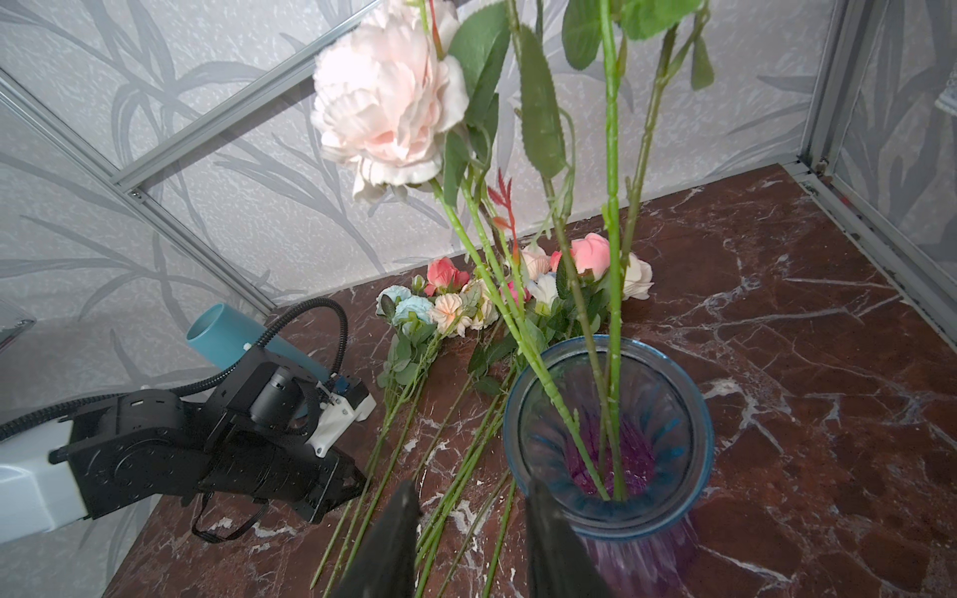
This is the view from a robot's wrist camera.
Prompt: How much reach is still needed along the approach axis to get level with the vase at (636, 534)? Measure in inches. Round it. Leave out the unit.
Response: 1

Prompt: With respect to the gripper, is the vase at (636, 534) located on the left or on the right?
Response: right

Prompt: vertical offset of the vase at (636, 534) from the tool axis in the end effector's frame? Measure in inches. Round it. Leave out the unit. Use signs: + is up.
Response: -2

